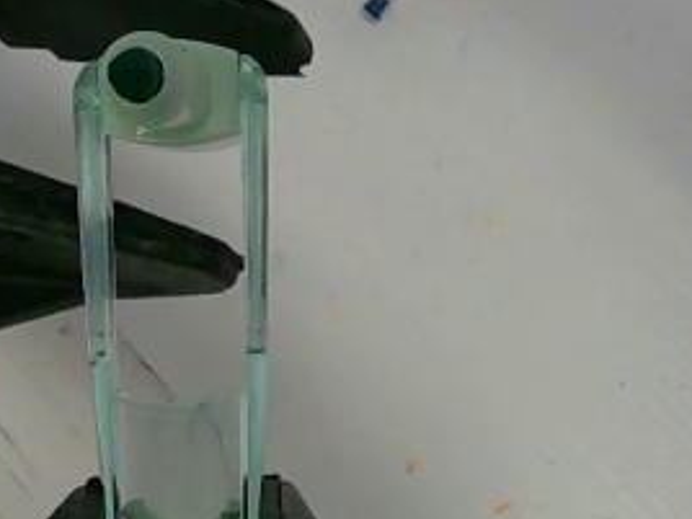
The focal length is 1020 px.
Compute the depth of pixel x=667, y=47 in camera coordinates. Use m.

0.373 meters.

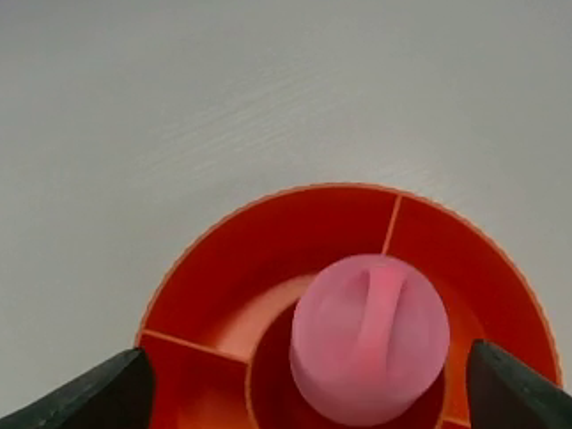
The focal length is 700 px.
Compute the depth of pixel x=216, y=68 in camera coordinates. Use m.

0.382 meters.

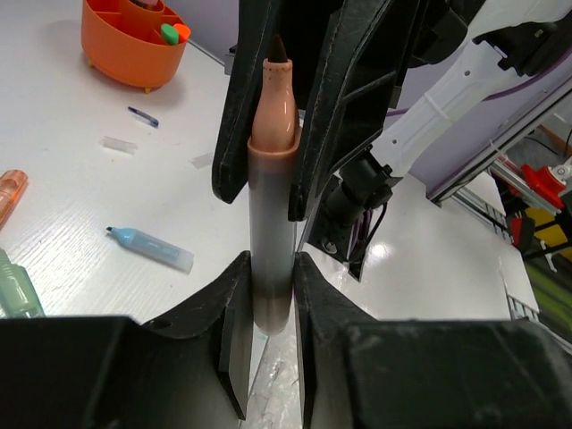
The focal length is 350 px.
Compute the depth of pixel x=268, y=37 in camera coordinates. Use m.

0.098 meters.

